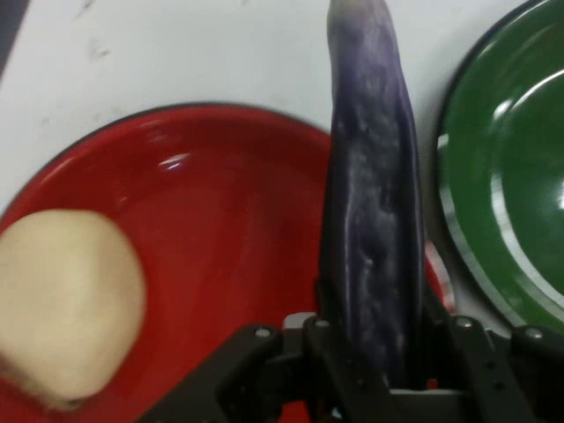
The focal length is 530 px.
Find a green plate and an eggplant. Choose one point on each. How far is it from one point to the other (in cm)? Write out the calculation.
Green plate: at (500, 156), depth ≈ 27.8 cm
Eggplant: at (373, 247), depth ≈ 15.9 cm
Difference across the image ≈ 9.4 cm
Depth difference = 27.8 − 15.9 = 11.9 cm
Distance = √(difference across the image² + depth difference²) = √(9.4² + 11.9²) = 15.2 cm
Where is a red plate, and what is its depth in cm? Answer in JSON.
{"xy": [212, 189], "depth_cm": 30.2}
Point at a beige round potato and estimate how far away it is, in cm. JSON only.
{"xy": [73, 285], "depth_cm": 23.8}
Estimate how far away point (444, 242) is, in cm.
27.9
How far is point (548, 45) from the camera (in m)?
0.272
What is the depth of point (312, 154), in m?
0.278
